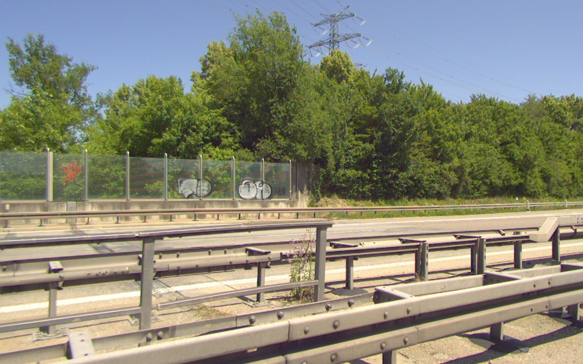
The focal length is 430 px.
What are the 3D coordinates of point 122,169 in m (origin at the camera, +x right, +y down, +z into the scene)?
(-10.35, -0.75, 26.21)

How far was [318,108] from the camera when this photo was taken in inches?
1410

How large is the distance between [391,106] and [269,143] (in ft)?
39.1

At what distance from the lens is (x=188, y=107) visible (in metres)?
28.2

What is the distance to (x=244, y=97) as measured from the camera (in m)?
29.9

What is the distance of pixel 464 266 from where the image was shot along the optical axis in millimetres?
7918

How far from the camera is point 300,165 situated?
32.1 meters

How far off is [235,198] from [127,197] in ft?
20.2

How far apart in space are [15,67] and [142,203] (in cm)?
2373

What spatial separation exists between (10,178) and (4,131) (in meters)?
5.52

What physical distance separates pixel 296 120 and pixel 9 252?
66.2 ft

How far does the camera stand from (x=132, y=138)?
92.7 feet

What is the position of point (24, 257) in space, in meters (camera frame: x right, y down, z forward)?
(-5.94, 1.61, 9.50)

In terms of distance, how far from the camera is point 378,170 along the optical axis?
35.4 metres

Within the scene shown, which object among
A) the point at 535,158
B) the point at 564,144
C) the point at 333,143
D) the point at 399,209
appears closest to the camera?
the point at 399,209

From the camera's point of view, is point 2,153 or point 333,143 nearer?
point 2,153

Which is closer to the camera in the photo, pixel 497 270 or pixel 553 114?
pixel 497 270

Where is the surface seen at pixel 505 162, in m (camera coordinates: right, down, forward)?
(25.02, -2.21, 49.71)

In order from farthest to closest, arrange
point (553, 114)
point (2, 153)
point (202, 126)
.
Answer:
point (553, 114) → point (202, 126) → point (2, 153)

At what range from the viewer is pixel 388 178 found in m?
35.6

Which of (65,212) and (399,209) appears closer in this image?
(65,212)

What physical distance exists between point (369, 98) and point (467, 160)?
1333cm

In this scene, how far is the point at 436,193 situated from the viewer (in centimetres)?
4083
